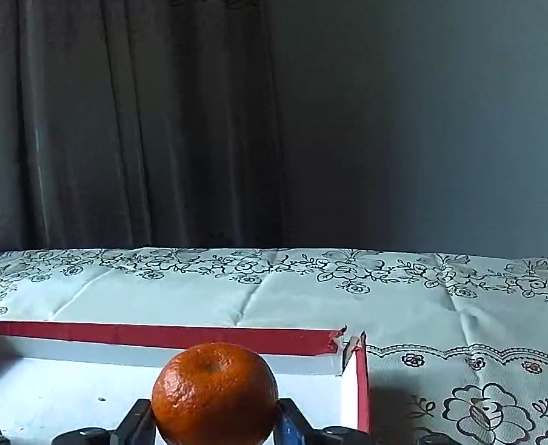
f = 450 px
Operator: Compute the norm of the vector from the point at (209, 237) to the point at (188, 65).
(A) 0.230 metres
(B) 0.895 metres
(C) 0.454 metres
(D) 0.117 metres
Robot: C
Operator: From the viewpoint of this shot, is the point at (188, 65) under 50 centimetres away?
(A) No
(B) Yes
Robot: A
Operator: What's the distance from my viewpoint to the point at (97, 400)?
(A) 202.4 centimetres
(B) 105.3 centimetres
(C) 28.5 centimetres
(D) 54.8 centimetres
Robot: C
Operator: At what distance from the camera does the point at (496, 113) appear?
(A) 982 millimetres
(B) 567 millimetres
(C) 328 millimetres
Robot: A
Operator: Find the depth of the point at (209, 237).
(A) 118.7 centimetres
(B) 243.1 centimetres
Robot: A
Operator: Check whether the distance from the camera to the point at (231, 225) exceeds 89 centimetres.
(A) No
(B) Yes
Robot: B
